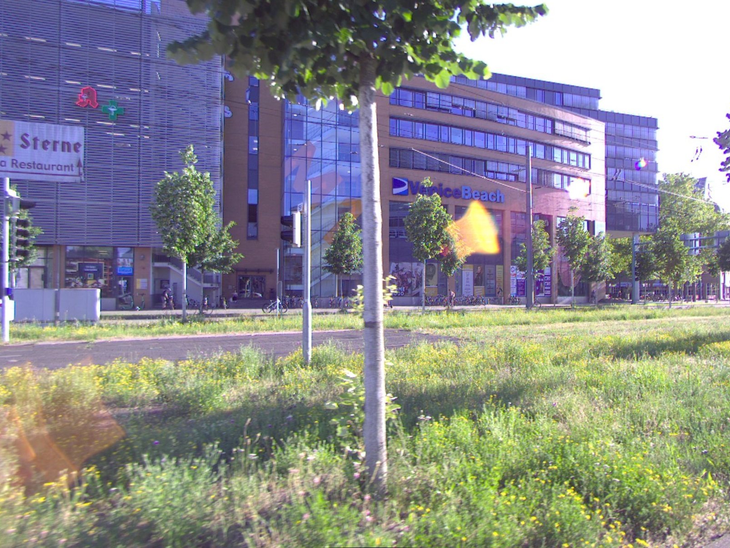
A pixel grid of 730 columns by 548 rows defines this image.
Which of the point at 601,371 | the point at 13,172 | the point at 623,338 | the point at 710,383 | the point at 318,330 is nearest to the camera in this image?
the point at 710,383

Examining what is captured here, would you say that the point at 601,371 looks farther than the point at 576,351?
No

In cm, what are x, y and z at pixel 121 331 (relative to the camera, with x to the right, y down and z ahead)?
(-770, 174, 1439)

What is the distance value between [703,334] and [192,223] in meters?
17.4

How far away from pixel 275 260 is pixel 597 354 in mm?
36665

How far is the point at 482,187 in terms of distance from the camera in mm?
50203

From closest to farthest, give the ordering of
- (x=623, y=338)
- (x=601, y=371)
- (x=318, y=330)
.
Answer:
1. (x=601, y=371)
2. (x=623, y=338)
3. (x=318, y=330)

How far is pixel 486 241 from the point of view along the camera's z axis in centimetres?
5065

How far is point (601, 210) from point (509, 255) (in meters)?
18.1

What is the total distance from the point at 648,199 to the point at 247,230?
58.7 metres

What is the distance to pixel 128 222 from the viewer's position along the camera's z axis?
3437cm

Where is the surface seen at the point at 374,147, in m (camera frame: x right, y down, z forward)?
(0.06, -0.78, 2.89)

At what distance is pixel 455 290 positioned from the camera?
4897cm

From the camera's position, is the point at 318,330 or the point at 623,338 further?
the point at 318,330

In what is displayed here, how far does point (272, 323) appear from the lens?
16526 mm

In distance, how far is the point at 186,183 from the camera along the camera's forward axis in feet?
57.9

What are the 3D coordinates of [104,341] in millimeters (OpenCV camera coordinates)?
(-7364, 1825, 12848)

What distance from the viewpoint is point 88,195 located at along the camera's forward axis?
3369cm

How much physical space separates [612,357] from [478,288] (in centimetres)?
4218

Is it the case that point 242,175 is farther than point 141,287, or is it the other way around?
point 242,175

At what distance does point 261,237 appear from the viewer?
140ft

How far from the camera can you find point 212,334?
14446 mm

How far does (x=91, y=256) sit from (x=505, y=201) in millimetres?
41197
